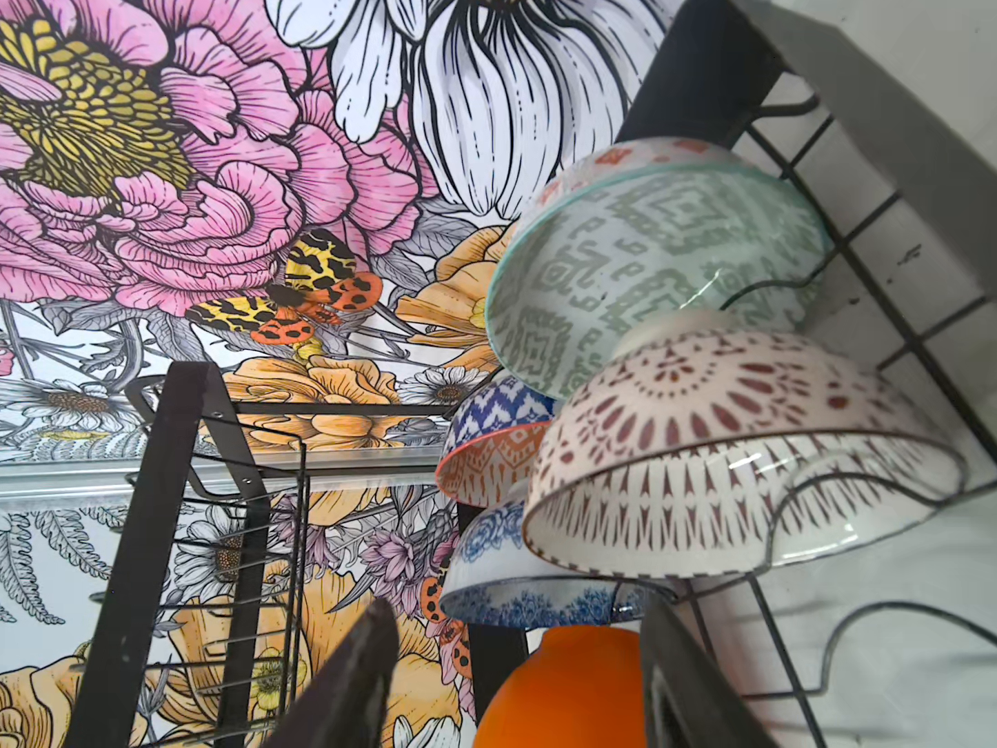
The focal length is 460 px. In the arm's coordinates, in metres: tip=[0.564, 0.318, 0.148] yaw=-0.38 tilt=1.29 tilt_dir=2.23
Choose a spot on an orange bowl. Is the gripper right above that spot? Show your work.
Orange bowl: pixel (565, 687)
Where the gripper would land: (896, 554)
Error right in the image ~ -0.084 m
Error up in the image ~ -0.070 m
Image right, in the arm's axes = (cos(yaw), sin(yaw)) = (cos(-0.38), sin(-0.38)) = (0.929, -0.371)
Image up, in the arm's axes = (-sin(yaw), cos(yaw)) = (0.371, 0.929)
Move = error right * image right + error up * image up = -0.084 * (0.929, -0.371) + (-0.070) * (0.371, 0.929) = (-0.104, -0.034) m
New position = tip + move = (0.564, 0.318) + (-0.104, -0.034) = (0.460, 0.284) m
Length of the move = sqrt((-0.104)**2 + (-0.034)**2) = 0.109 m
Lined up (within 0.02 m)? 0.109 >= 0.02, so no
